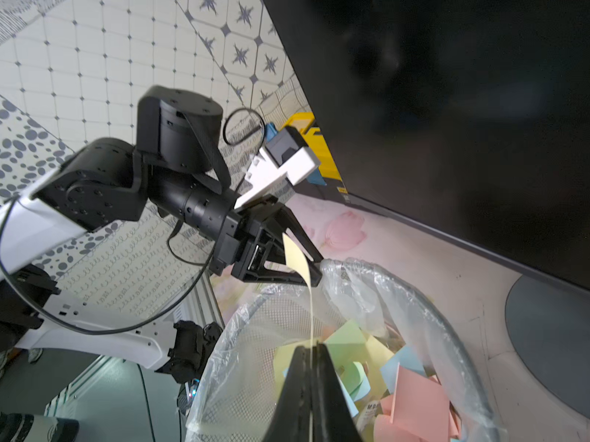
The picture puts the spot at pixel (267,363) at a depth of thirty centimetres.
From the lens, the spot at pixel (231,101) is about sixty-six centimetres away.
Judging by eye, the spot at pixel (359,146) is twenty-nine centimetres from the camera.
